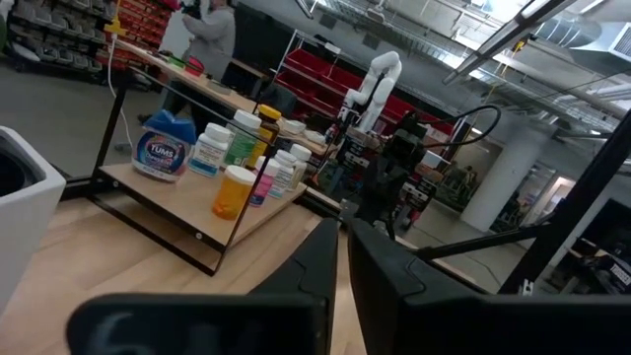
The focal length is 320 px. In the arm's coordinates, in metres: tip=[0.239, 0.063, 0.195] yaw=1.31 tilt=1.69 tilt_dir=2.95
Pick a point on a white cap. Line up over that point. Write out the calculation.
White cap: pixel (238, 173)
Going straight down, the gripper lands: below the picture
Gap right in the picture ≈ -0.088 m
Gap up in the picture ≈ 0.315 m
Picture right, in the arm's axes = (cos(yaw), sin(yaw)) = (cos(1.31), sin(1.31)) = (0.258, 0.966)
Picture up, in the arm's axes = (-sin(yaw), cos(yaw)) = (-0.966, 0.258)
Move = gap right * picture right + gap up * picture up = -0.088 * (0.258, 0.966) + 0.315 * (-0.966, 0.258) = (-0.327, -0.004) m
Target = tip + move = (0.239, 0.063) + (-0.327, -0.004) = (-0.088, 0.059) m
Length of the move = sqrt((-0.327)^2 + (-0.004)^2) = 0.327 m
Lined up before the move (within 0.02 m)? 0.327 >= 0.02, so no
